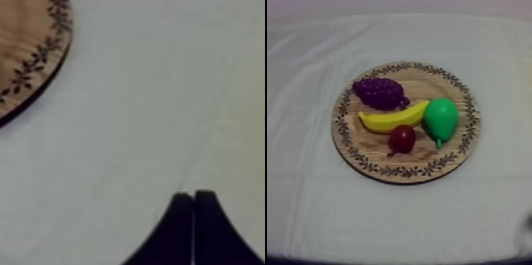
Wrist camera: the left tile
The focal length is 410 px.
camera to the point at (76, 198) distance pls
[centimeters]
Estimated at 28.9 cm.
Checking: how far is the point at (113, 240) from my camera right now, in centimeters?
The point at (113, 240) sits about 27.3 cm away.
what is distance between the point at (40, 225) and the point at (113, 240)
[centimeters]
About 5.1 cm, straight-line.
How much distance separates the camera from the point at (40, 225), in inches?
That's 10.7 in.
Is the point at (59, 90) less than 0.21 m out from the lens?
no
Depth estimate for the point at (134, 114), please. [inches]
It's about 13.5 in away.
